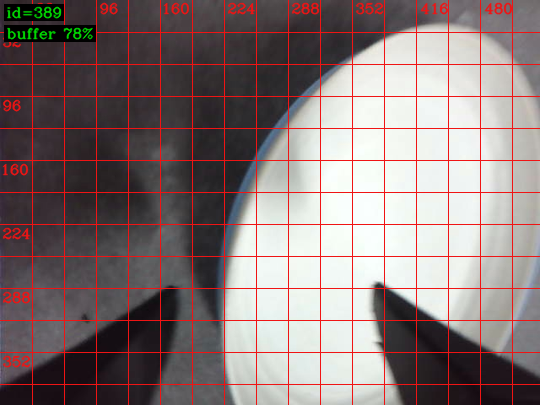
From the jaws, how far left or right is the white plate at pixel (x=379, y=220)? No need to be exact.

Right by 0.05 metres

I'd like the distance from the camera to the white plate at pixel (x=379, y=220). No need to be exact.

Roughly 0.18 metres

